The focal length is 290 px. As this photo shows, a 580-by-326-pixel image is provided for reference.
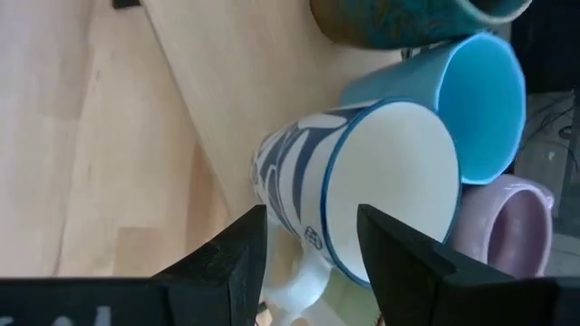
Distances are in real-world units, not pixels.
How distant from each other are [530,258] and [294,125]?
18.7cm

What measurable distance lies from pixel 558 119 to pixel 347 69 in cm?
250.2

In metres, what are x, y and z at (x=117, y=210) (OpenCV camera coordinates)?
(-0.176, 0.047, 0.302)

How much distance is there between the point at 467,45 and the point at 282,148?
12.1 centimetres

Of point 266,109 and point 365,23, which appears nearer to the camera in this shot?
point 365,23

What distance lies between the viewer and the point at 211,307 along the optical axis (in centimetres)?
4.9

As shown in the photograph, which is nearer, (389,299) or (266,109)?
(389,299)

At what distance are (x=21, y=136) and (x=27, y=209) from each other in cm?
6.7

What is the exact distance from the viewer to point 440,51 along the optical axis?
0.523 ft

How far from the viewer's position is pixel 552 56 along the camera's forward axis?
1905 millimetres

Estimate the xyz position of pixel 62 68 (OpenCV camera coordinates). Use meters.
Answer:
(-0.210, -0.091, 0.272)

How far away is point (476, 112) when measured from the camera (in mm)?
203

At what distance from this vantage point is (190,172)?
33.4cm

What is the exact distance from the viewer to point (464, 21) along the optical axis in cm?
14.0

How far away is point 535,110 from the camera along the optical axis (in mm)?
2113

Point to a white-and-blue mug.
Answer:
(362, 194)

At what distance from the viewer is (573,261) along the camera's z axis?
1.619 m

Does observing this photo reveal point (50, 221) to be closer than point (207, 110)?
No
